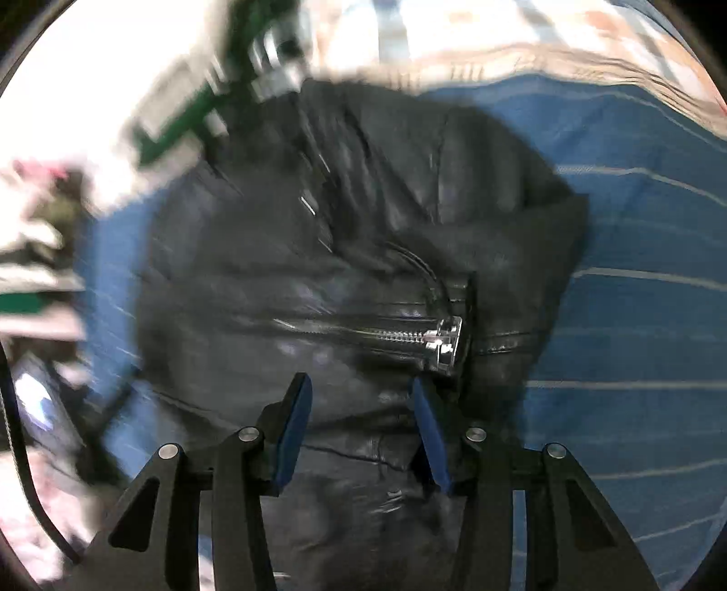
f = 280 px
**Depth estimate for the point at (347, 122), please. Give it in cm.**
Somewhere near 17.5 cm.

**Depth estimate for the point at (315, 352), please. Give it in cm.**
Somewhere near 18.1 cm.

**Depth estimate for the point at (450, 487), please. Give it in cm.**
Somewhere near 6.2 cm.

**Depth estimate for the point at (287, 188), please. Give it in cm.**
Somewhere near 20.1 cm.

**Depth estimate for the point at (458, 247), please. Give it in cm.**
Somewhere near 15.3 cm.

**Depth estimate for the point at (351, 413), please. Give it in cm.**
Somewhere near 17.0 cm.

